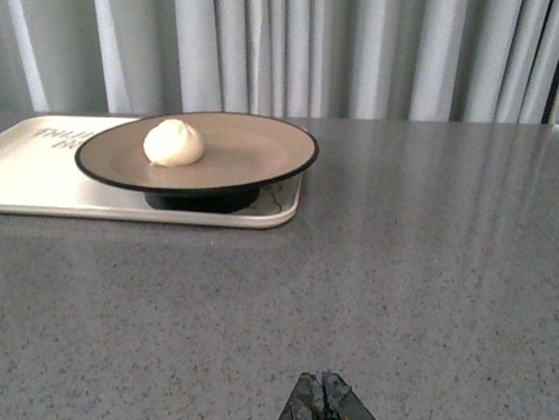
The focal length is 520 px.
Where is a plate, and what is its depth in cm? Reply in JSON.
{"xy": [252, 151], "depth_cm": 54.4}
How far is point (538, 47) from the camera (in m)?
0.679
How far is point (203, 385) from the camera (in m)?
0.293
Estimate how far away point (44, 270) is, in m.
0.396
